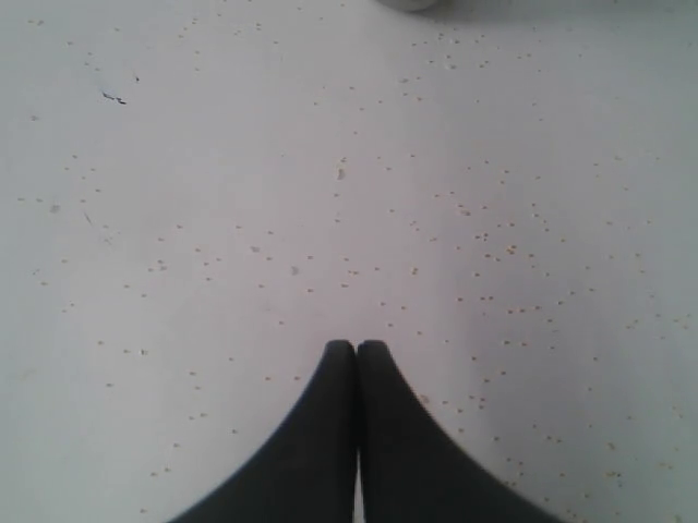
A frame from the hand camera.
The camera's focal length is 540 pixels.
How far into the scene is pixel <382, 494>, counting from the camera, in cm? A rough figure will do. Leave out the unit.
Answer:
6
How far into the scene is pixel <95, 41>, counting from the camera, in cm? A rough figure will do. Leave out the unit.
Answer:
31
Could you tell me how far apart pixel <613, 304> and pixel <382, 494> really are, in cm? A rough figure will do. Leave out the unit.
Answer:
26
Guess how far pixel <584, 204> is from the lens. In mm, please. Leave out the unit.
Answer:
300
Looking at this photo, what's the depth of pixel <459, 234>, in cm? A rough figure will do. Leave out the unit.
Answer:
29
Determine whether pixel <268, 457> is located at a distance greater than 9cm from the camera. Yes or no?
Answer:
no
